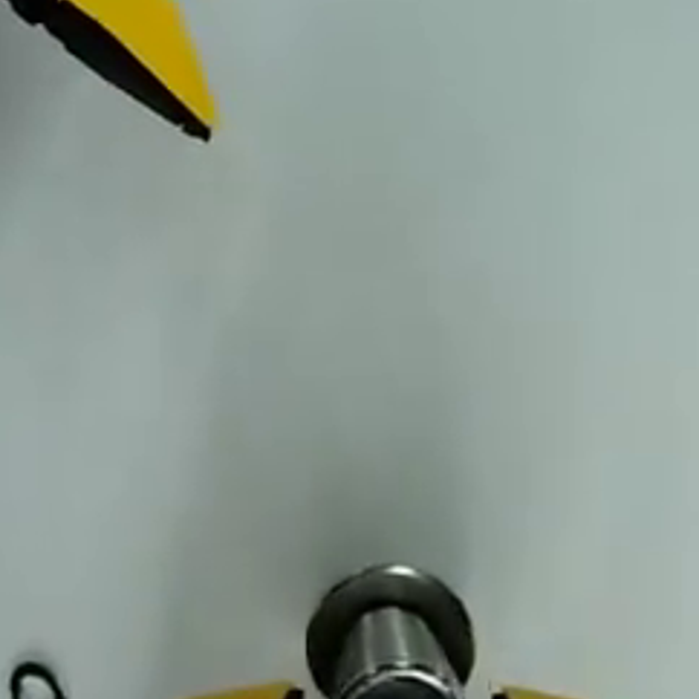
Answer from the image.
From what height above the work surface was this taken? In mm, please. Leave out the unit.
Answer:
147
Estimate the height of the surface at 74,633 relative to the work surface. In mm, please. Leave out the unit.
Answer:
0
